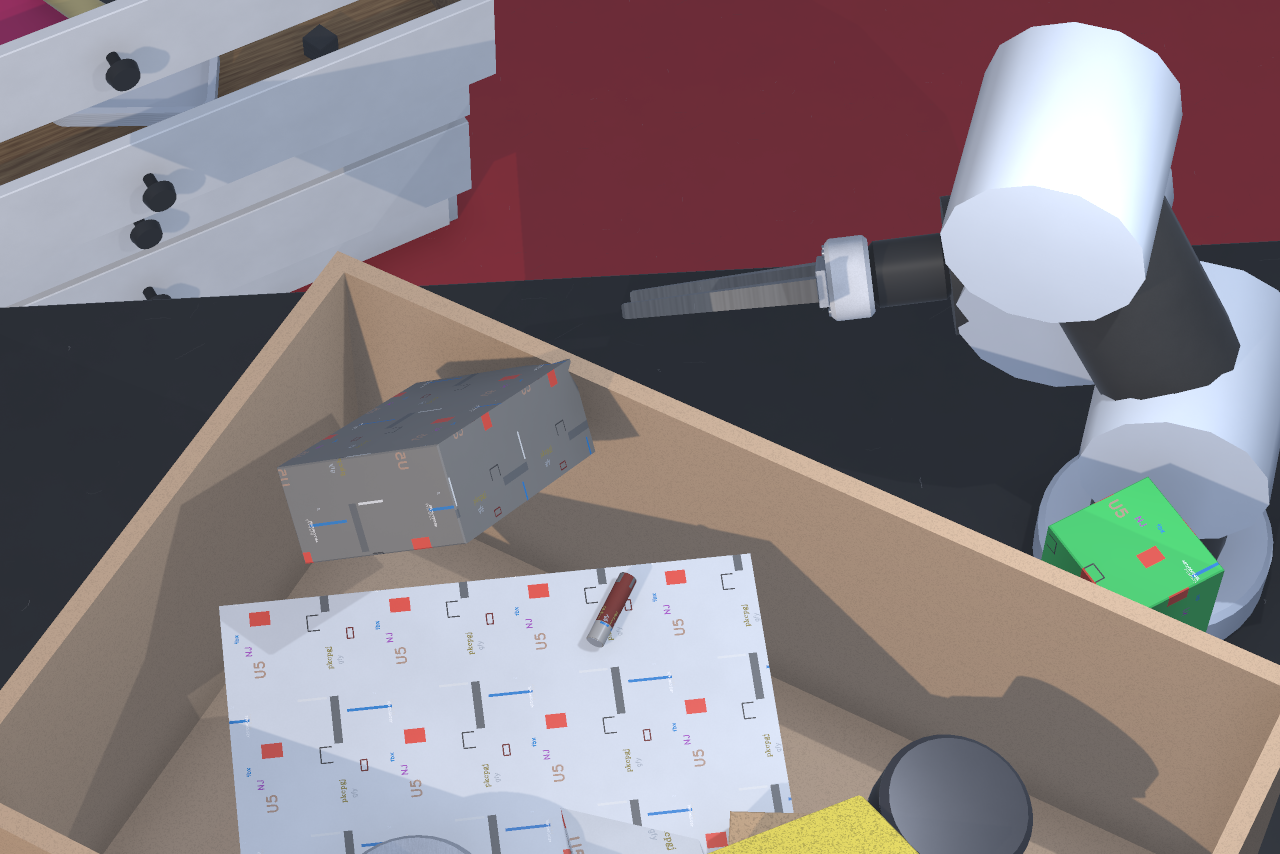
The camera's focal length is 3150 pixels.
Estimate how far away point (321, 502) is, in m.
1.675
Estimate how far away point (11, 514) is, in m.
1.960
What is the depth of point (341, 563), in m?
1.938
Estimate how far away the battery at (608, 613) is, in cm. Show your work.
Physical span ≈ 4.5 cm
Edge pixels: (593, 644), (629, 574)
Apparent span = √((629 - 593)² + (644 - 574)²) = 79 px
Distance = focal length · physical span / apparent span = 3150 · 4.5 / 79 = 179.4 cm
